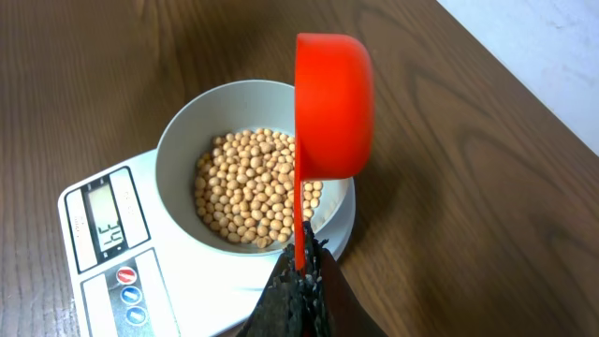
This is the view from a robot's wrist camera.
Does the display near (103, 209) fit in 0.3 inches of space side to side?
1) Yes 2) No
2

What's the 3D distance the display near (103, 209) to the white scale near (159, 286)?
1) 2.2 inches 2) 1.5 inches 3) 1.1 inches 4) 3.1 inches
4

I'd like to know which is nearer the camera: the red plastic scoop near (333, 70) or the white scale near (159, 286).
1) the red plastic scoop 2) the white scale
1

